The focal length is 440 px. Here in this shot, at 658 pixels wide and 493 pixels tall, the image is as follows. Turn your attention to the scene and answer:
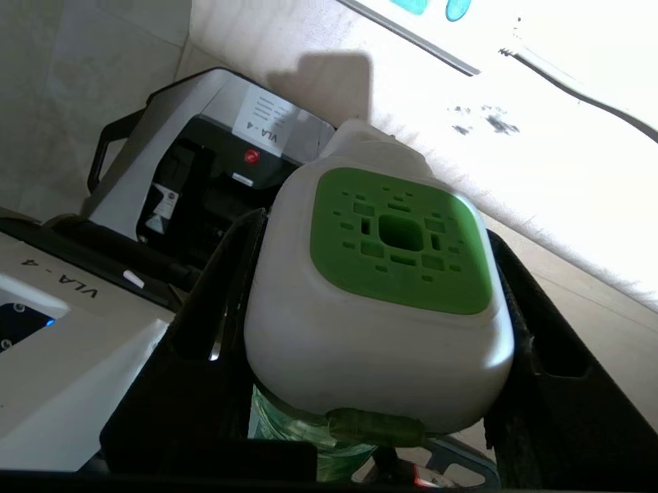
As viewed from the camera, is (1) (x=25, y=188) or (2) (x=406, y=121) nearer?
(2) (x=406, y=121)

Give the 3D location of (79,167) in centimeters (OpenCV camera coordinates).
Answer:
(-67.5, -21.4, 118.6)

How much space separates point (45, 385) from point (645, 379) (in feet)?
4.311

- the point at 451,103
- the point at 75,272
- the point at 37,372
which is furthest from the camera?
the point at 75,272

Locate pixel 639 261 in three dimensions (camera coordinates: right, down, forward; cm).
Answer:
(21.8, 1.1, 30.8)

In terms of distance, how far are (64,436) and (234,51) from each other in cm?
26.8

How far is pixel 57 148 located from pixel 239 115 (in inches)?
26.28

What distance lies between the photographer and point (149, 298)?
0.368m

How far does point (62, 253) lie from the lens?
14.60 inches

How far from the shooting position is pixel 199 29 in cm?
30.7

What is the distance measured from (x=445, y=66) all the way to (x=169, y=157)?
736 millimetres

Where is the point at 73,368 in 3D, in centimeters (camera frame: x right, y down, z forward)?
(-15.3, 7.3, 26.2)

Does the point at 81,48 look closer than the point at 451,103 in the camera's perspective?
No

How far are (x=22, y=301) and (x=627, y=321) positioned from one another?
3.997 ft

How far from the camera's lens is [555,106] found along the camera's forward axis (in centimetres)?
29.0

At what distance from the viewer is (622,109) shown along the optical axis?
285 mm

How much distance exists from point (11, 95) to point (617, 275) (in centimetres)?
139.9

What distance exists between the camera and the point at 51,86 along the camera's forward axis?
1.126 metres

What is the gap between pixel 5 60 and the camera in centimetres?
112.1

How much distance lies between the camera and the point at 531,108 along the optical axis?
29.2 centimetres

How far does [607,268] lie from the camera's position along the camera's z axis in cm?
31.2

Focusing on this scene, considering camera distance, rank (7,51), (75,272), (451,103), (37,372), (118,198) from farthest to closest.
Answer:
1. (7,51)
2. (118,198)
3. (75,272)
4. (451,103)
5. (37,372)
